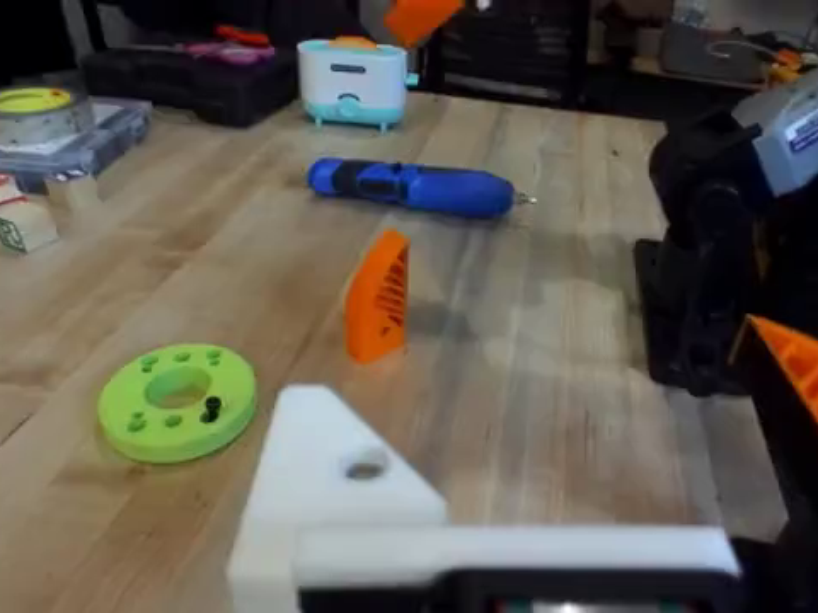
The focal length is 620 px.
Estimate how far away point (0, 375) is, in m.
0.400
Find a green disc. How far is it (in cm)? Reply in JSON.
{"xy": [176, 399], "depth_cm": 38.5}
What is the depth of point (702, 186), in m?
0.386
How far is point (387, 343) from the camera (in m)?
0.437
